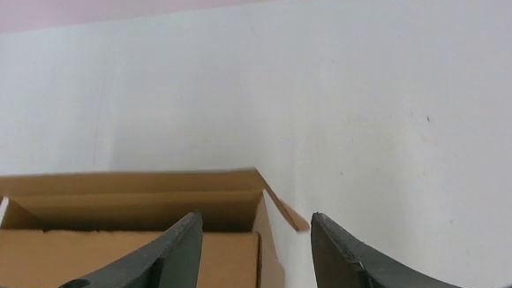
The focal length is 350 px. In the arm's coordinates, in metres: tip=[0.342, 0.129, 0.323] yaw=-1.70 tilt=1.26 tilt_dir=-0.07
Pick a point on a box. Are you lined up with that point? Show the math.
Box: pixel (69, 224)
Going straight down, the gripper lands at: (301, 279)
Offset right in the image: about -0.236 m
Offset up in the image: about 0.048 m
Image right, in the arm's axes = (cos(yaw), sin(yaw)) = (cos(-1.70), sin(-1.70)) = (-0.129, -0.992)
Image up, in the arm's axes = (-sin(yaw), cos(yaw)) = (0.992, -0.129)
Move = offset right * image right + offset up * image up = -0.236 * (-0.129, -0.992) + 0.048 * (0.992, -0.129) = (0.078, 0.228) m
Goal = tip + move = (0.342, 0.129) + (0.078, 0.228) = (0.420, 0.357) m
Distance to move = sqrt(0.078^2 + 0.228^2) = 0.241 m
Lined up (within 0.02 m)? 0.241 >= 0.02, so no
